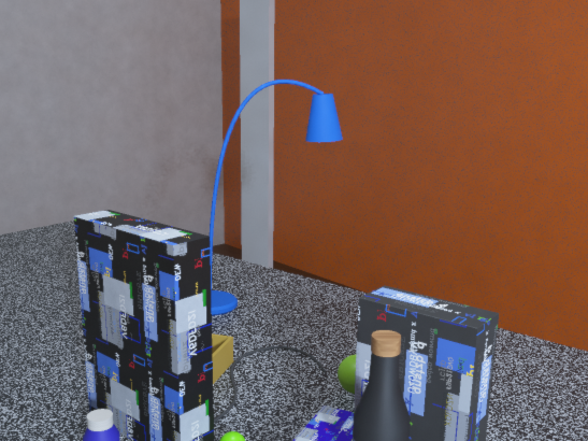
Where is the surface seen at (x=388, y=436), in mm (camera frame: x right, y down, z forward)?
(97, 220, 683)

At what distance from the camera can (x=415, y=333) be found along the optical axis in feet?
2.59

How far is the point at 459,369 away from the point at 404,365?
0.07 meters

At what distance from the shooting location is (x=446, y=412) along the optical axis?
0.78 m

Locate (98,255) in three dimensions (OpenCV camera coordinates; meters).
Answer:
(-0.254, 0.046, 0.881)

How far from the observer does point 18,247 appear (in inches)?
72.05

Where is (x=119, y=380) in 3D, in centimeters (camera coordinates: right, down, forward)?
(-23.3, 21.4, 90.0)

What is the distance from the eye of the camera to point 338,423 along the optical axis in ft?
2.68

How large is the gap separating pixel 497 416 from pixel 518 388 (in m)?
0.11

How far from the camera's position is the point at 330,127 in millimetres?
1357

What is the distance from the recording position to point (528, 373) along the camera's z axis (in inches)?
44.35

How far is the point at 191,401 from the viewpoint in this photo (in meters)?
0.83

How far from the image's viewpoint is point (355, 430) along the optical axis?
70.5 cm

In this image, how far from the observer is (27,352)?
118.1cm
